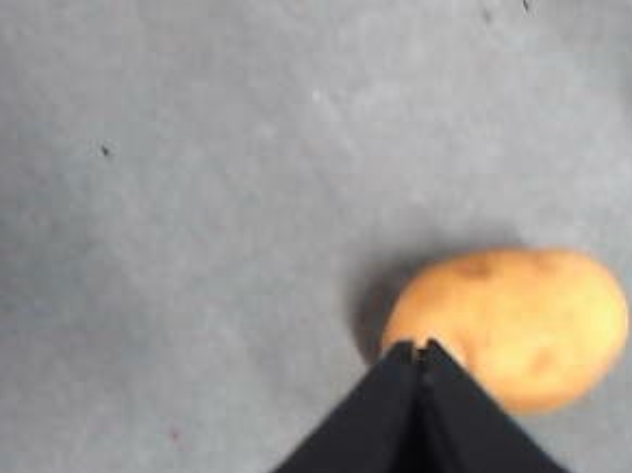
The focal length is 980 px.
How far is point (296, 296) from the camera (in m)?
0.378
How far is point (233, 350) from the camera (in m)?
0.361
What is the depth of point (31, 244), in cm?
35.2
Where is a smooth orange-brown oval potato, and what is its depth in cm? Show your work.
Position in the image: (533, 320)
Endpoints: (421, 270), (610, 363)
Size in the image = √((610 − 421)² + (363 − 270)²) = 211 px
True size ≈ 8.0 cm
Depth = focal length × true size ÷ size in the image = 980 × 8.0 ÷ 211 = 37.2 cm
